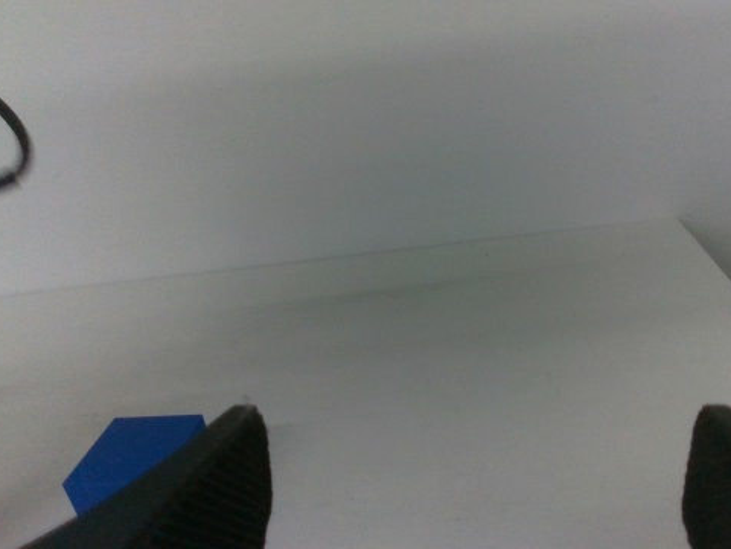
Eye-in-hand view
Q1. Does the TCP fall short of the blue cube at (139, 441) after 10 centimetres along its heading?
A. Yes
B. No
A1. A.

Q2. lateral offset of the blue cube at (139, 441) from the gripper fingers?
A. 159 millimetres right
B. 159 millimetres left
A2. B.

